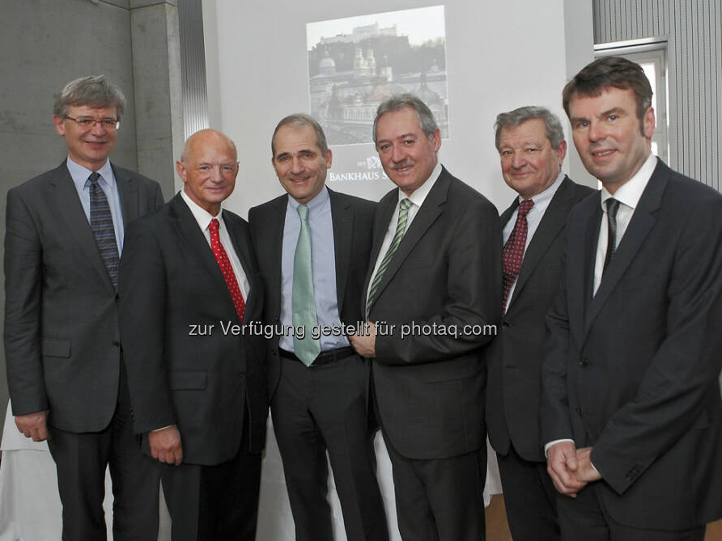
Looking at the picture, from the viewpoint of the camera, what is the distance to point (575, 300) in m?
1.68

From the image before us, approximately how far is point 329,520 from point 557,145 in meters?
1.71

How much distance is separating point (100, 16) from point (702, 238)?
5540mm

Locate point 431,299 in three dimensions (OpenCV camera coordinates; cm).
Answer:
(24, 10, 207)

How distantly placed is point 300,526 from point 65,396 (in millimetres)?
1030

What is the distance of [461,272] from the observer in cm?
201

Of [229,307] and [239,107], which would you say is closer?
[229,307]

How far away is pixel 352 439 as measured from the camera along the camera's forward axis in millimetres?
2265

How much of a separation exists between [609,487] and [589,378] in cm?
27

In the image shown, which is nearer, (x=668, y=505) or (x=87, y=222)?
(x=668, y=505)

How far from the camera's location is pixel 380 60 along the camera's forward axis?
13.4 ft

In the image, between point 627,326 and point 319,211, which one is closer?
point 627,326

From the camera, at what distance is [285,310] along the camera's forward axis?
7.77ft

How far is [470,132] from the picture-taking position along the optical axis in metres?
3.88

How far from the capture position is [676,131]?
442 cm

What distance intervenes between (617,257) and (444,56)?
8.87 feet

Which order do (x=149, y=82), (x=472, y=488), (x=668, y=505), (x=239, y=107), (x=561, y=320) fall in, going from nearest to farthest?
(x=668, y=505), (x=561, y=320), (x=472, y=488), (x=239, y=107), (x=149, y=82)

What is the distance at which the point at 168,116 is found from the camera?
5836 millimetres

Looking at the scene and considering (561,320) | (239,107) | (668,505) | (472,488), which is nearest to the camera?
(668,505)

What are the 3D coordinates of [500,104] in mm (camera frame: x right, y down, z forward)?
(870, -1036, 3806)

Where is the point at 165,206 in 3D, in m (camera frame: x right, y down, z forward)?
(-0.72, -0.24, 2.23)

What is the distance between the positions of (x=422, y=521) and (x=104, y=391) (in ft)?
4.17

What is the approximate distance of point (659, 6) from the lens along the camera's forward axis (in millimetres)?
4386
